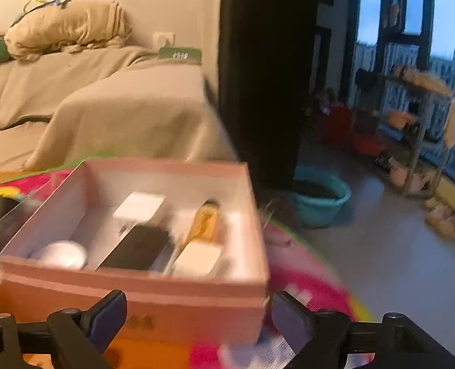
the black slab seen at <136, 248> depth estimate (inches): 10.2
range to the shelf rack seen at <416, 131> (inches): 67.9
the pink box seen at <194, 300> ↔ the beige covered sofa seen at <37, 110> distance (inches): 42.7
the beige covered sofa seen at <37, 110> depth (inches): 37.6
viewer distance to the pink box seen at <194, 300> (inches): 7.2
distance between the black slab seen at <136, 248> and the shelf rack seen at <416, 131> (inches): 79.5
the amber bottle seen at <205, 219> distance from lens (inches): 12.4
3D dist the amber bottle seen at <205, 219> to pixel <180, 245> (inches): 1.5
